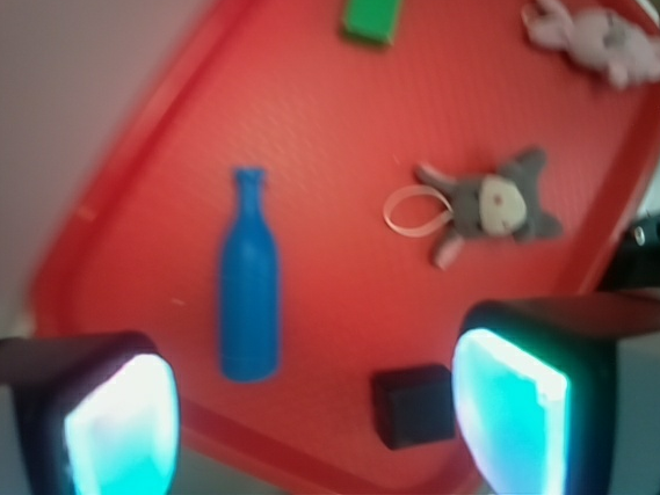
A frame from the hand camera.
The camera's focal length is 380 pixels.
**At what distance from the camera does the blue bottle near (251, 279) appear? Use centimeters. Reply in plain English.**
Looking through the camera, the blue bottle near (251, 279) is about 18.9 centimeters away.

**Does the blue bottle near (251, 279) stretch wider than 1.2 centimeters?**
Yep

